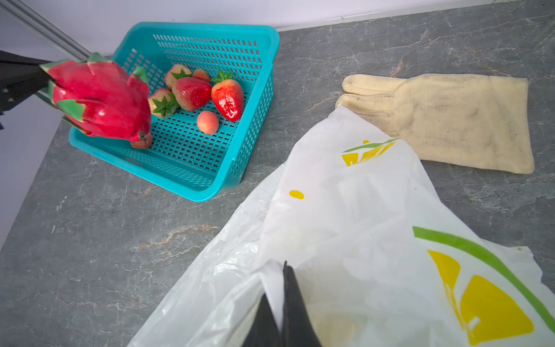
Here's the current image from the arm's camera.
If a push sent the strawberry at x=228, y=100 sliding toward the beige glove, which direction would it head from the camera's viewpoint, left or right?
right
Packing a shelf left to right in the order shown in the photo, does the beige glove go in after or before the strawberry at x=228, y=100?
after
